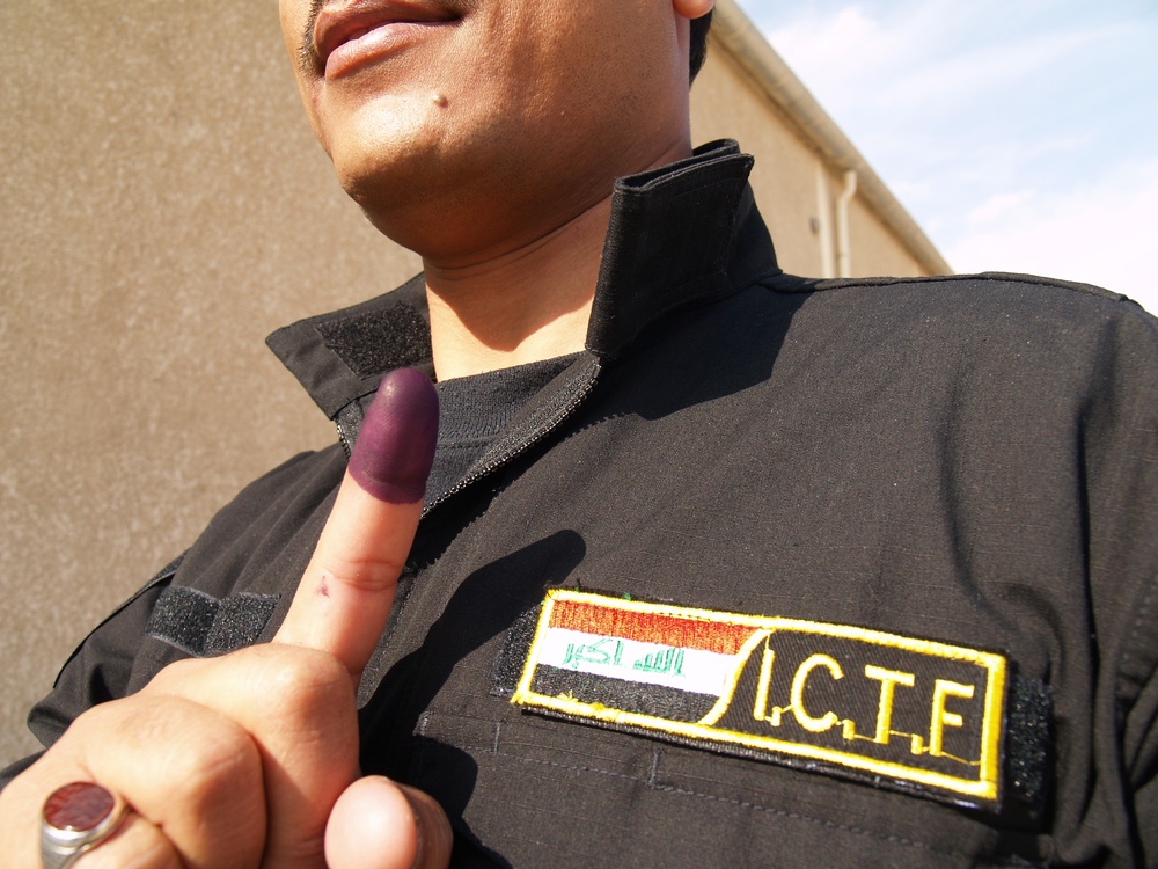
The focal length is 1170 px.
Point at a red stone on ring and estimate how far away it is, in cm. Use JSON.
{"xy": [78, 807], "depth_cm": 25.3}
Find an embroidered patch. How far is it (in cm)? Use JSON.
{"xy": [775, 691], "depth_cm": 29.1}
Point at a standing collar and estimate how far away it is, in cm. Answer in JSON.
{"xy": [635, 279], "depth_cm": 37.6}
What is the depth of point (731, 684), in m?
0.295
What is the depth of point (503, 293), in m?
0.463
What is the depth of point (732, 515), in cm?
32.6
